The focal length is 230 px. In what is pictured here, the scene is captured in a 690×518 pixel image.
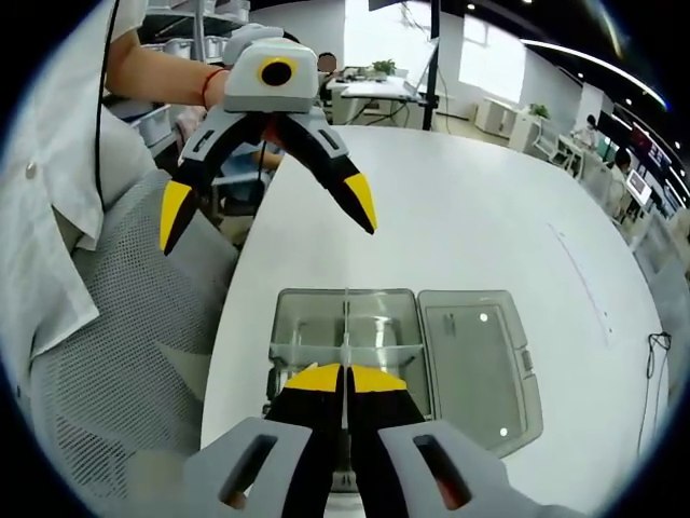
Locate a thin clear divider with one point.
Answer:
(346, 324)

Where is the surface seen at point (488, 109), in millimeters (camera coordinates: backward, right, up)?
(-2867, 2641, 2850)

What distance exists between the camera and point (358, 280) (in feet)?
0.834

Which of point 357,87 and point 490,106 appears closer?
point 357,87

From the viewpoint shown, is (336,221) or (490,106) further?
(490,106)

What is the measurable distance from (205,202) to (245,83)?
36.58 inches

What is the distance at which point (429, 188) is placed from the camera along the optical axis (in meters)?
0.384

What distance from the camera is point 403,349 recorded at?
155 mm

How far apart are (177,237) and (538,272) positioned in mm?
431

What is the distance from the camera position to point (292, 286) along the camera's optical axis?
24.9cm

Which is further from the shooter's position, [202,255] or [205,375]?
[202,255]

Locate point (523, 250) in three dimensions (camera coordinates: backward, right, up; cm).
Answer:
(-28.5, 28.5, 2.1)

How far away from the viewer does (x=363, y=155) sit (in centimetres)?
46.6

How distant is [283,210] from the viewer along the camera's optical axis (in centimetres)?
33.8

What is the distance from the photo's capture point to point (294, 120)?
6.62 inches

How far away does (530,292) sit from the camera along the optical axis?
0.235 metres

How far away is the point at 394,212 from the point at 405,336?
20.2 cm

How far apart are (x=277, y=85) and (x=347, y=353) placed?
21.3 cm
